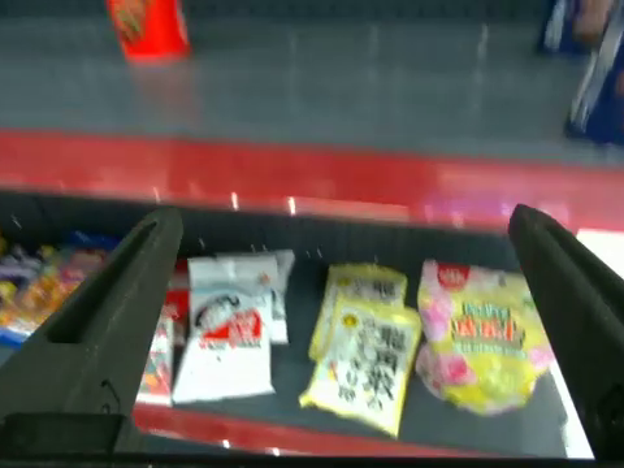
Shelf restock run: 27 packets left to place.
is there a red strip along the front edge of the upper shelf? Yes, a red strip runs along the front edge of the upper shelf.
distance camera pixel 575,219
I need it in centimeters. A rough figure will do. roughly 26 cm
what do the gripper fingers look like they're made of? They look like black plastic or rubber.
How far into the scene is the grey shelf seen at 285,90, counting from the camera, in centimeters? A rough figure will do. roughly 35 cm
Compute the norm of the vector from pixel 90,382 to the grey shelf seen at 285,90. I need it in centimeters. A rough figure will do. roughly 31 cm
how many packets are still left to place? There are 27 packets left to place.
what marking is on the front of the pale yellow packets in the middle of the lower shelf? They have large dark Chinese-style characters printed on them.
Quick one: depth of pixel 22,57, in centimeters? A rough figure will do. roughly 45 cm
